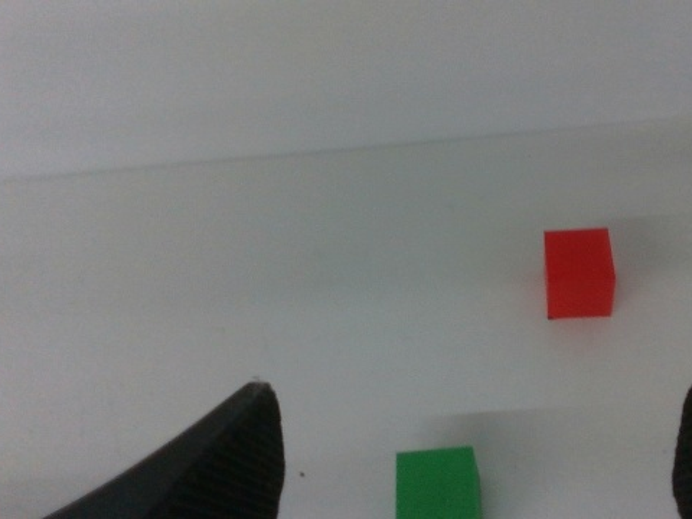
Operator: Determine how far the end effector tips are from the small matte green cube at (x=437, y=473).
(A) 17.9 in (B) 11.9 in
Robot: (B) 11.9 in
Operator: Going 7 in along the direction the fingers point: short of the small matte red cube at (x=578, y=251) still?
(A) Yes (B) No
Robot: (A) Yes
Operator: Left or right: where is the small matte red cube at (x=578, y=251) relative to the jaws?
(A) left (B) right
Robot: (B) right
